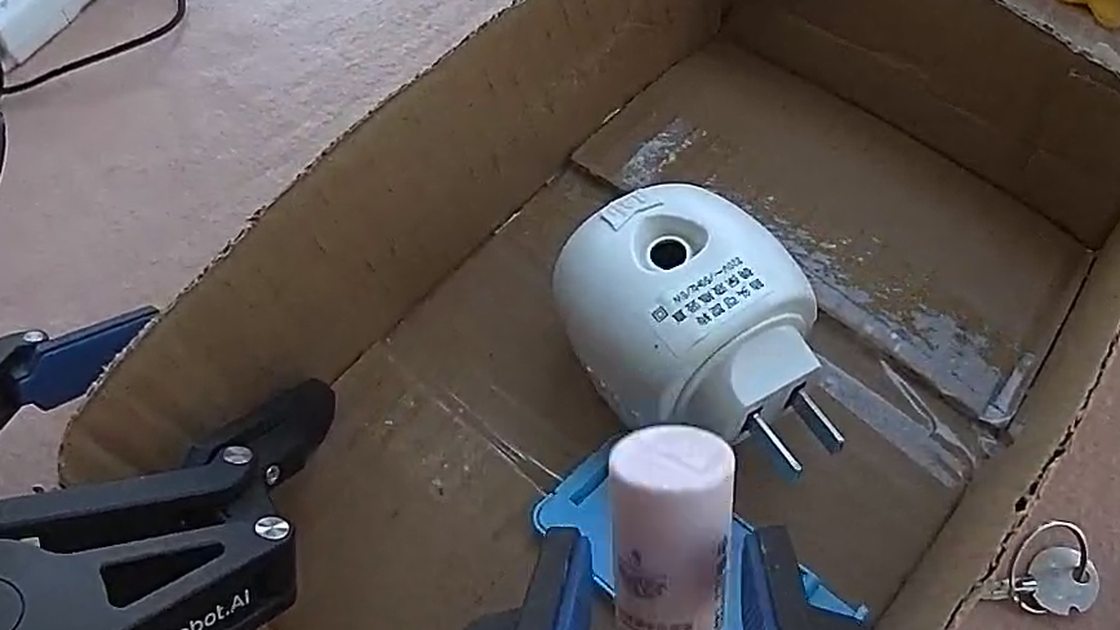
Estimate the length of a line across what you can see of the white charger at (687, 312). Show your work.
Physical size ≈ 7.5 cm
Edge pixels: (614, 202), (797, 477)
Apparent size = √((797 − 614)² + (477 − 202)²) = 330 px
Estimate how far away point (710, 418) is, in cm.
16.7
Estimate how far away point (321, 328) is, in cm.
20.3
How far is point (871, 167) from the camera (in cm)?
24.4
